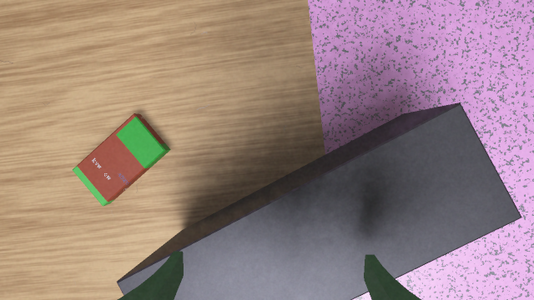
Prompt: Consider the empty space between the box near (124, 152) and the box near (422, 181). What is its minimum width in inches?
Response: 1.8

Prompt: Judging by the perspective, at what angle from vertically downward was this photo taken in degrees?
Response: 6

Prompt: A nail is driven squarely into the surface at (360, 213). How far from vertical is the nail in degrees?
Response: 0

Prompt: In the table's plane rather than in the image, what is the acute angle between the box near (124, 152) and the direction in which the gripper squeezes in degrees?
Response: 42

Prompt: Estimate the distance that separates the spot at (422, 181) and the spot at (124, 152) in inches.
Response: 7.5

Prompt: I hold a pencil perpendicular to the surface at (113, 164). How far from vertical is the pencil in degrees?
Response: 0

